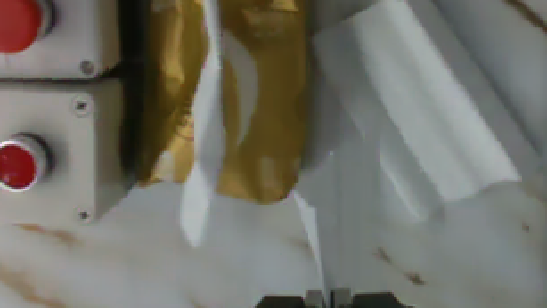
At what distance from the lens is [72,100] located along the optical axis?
423mm

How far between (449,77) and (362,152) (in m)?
0.075

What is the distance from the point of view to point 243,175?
1.457ft

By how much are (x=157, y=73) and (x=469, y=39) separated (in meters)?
0.180

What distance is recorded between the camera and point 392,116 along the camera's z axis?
18.52 inches

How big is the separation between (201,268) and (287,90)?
14.9 centimetres

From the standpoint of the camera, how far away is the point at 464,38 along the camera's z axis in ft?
1.492

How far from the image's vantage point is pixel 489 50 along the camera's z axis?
0.454 meters

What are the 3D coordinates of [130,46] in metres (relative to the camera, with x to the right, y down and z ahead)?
(-0.083, -0.063, 0.475)

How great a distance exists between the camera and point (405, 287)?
0.507 metres

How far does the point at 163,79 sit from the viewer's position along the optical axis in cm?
45.7

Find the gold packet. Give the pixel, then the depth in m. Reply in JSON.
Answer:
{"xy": [257, 75], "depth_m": 0.428}

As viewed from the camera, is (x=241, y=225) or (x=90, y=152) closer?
(x=90, y=152)

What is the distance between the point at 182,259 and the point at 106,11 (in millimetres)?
175

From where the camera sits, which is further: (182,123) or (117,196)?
(117,196)

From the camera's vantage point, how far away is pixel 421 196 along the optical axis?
480 millimetres

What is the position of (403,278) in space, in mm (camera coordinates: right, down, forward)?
(81, 78, 505)
